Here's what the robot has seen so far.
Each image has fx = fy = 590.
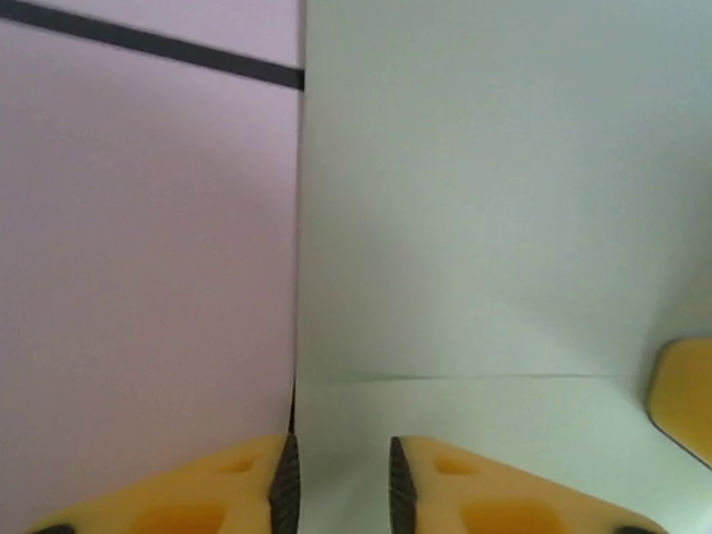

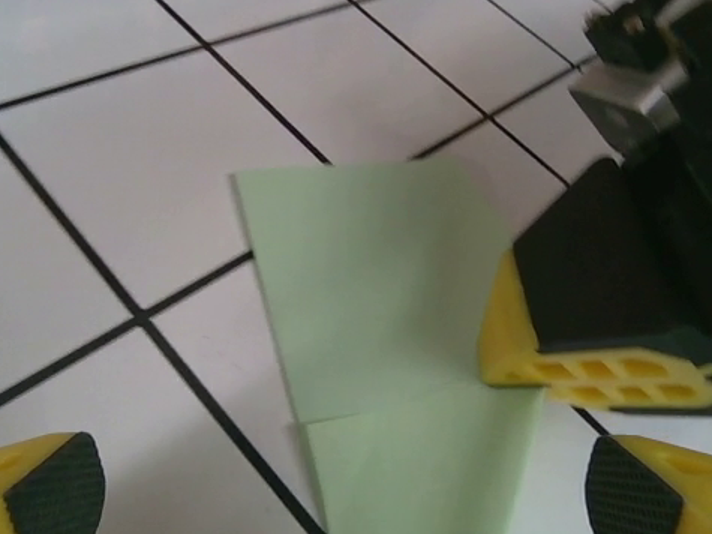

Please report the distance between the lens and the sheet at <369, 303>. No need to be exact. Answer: Its depth is about 210 mm.
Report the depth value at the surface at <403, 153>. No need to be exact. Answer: About 263 mm.
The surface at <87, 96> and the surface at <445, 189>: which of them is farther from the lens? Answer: It would be the surface at <445, 189>.
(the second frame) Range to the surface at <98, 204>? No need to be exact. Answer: The camera is 197 mm from the surface at <98, 204>.
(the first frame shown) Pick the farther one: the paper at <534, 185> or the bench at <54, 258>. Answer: The paper sits farther back.
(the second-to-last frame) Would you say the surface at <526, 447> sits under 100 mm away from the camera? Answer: No
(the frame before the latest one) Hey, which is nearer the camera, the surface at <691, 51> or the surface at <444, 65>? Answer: The closer one is the surface at <444, 65>.
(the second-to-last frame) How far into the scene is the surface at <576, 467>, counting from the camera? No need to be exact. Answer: I'd estimate 131 mm.
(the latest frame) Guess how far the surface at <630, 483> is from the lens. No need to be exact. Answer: I'd say 84 mm.
